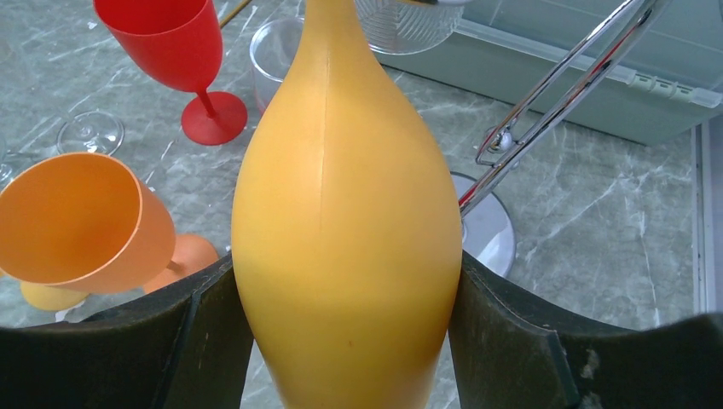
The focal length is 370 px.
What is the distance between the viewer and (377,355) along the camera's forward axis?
0.09m

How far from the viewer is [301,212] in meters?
0.08

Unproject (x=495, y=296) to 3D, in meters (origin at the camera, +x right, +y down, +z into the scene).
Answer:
(0.031, 0.023, 0.090)

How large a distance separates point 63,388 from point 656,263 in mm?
506

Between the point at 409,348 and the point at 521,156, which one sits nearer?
the point at 409,348

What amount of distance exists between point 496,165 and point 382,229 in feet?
0.59

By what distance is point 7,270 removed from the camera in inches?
7.88

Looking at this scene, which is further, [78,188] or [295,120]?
[78,188]

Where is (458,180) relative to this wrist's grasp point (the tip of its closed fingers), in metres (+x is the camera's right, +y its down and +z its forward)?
(0.107, -0.044, 0.267)

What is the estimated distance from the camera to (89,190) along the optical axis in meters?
0.25

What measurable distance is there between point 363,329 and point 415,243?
0.02 metres

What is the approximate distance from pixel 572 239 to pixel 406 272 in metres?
0.39

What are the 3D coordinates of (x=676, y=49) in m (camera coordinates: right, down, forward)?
(0.282, -0.140, 0.335)

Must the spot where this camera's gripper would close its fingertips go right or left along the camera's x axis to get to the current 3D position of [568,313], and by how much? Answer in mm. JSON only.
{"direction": "right", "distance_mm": 48}

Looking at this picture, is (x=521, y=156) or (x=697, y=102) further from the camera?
(x=697, y=102)

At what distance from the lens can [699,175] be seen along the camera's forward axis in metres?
0.47

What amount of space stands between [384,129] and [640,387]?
0.06m

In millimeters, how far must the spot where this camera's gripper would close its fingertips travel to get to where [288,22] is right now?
191

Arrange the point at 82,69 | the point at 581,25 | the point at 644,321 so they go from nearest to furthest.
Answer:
the point at 581,25
the point at 644,321
the point at 82,69

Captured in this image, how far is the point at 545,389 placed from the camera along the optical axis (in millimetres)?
62

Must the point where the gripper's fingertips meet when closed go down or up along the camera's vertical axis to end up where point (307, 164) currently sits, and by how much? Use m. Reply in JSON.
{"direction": "up", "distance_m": 0.027}

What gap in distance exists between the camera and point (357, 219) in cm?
8.0

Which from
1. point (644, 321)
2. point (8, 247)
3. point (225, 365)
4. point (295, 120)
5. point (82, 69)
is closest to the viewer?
point (295, 120)

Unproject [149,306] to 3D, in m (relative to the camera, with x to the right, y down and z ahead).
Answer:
(-0.049, 0.023, 0.082)

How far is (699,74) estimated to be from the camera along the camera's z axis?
346mm

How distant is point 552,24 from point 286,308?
0.38 meters

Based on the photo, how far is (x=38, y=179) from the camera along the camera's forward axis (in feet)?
0.75
